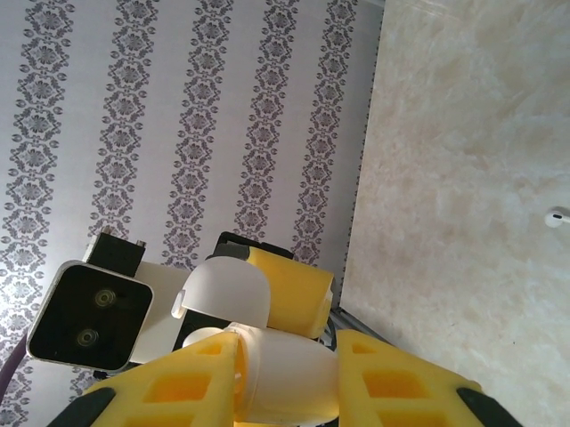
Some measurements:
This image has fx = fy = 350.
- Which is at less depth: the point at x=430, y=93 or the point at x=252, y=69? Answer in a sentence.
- Between the point at x=430, y=93 and the point at x=252, y=69, the one closer to the camera is the point at x=430, y=93.
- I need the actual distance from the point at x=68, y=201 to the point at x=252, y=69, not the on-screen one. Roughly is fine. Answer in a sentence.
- The real-world distance between the point at x=68, y=201 and the point at x=252, y=69 is approximately 17 inches.
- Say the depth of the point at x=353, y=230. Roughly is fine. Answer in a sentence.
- Looking through the camera, the point at x=353, y=230 is about 29 inches away.
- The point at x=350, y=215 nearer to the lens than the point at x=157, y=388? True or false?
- false
